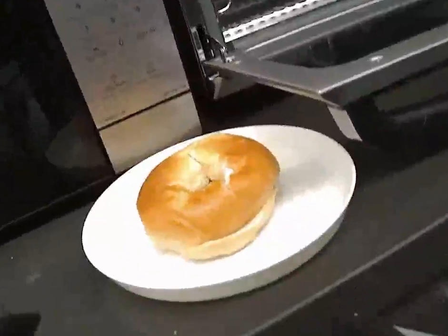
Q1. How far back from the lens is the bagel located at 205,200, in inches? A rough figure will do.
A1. about 10 in

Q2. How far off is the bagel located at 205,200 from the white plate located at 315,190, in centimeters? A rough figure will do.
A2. about 8 cm

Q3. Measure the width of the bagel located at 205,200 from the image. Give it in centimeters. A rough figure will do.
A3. about 9 cm

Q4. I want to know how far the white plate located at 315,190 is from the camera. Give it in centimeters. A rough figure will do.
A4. about 30 cm

